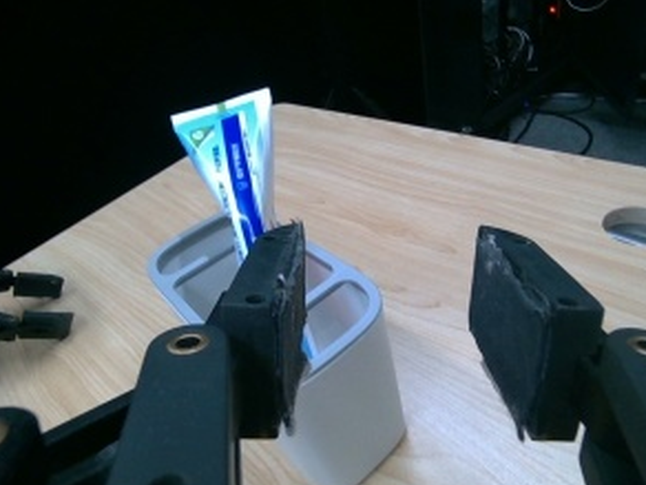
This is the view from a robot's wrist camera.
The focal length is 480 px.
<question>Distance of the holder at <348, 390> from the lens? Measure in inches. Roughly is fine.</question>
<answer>~9in</answer>
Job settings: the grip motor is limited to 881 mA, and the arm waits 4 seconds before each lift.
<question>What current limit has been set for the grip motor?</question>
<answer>The grip motor is limited to 881 mA.</answer>
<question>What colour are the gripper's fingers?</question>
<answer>The gripper's fingers are black.</answer>
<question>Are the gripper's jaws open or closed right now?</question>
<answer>The gripper's jaws are open, with a gap between them.</answer>
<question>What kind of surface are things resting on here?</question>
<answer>They are resting on a table with a light wood-grain top.</answer>
